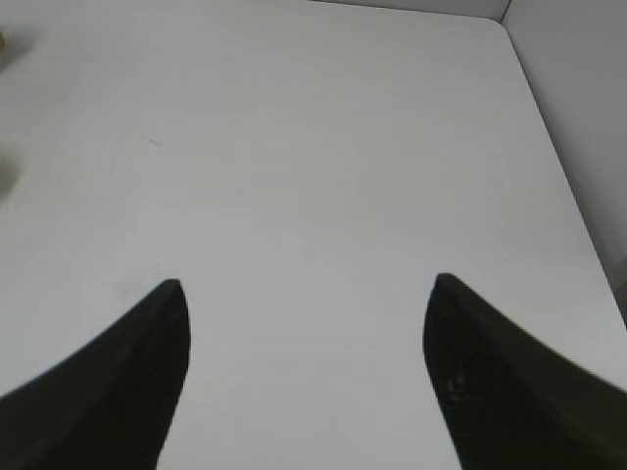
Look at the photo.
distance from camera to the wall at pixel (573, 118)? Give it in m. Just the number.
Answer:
0.473
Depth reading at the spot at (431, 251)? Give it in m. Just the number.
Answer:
0.397
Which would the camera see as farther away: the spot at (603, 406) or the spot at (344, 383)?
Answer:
spot at (344, 383)
